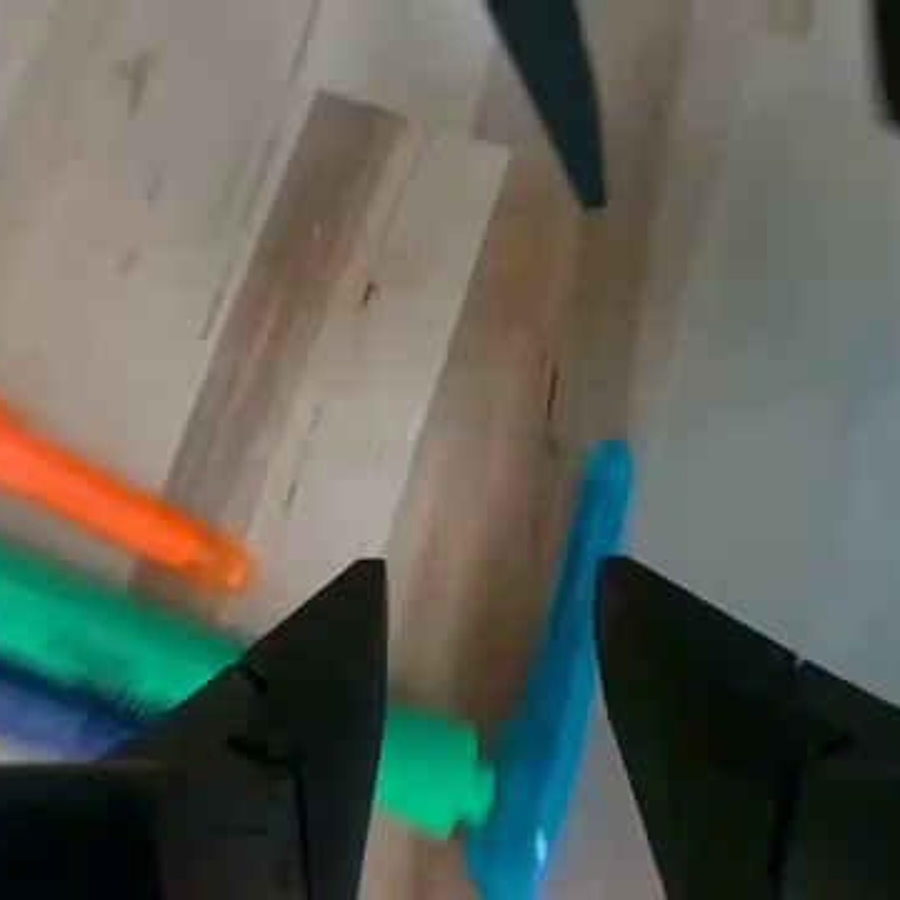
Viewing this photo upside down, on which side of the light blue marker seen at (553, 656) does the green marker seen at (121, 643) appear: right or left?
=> right
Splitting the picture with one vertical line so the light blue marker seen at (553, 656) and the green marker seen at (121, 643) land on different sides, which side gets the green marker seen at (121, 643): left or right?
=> left
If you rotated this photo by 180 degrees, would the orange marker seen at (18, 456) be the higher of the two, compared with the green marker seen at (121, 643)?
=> no
